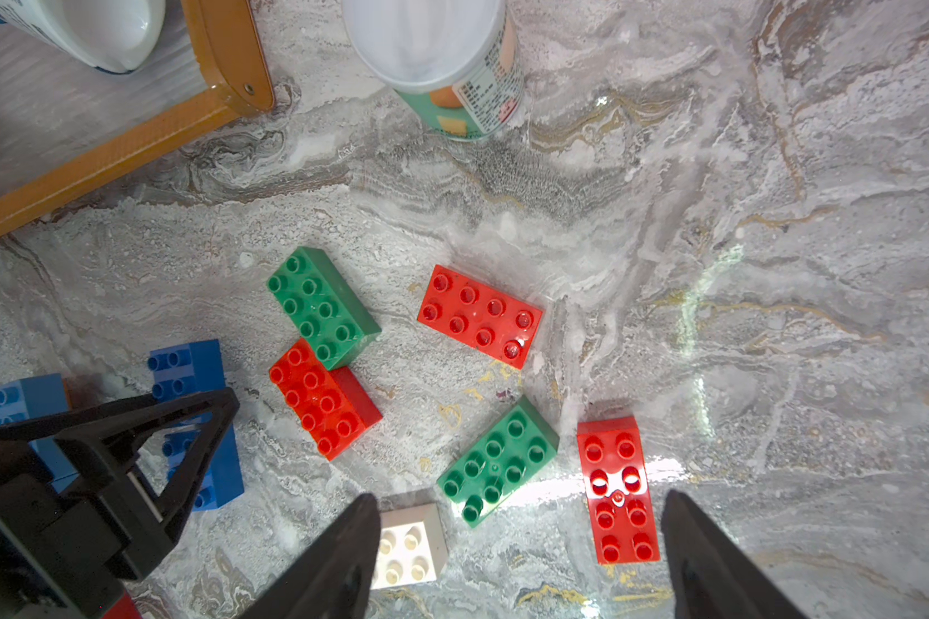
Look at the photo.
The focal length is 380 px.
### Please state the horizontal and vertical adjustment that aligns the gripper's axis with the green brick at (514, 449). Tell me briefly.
Shift 0.3 centimeters to the left and 6.7 centimeters down.

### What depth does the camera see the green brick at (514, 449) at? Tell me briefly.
Roughly 20.1 centimeters.

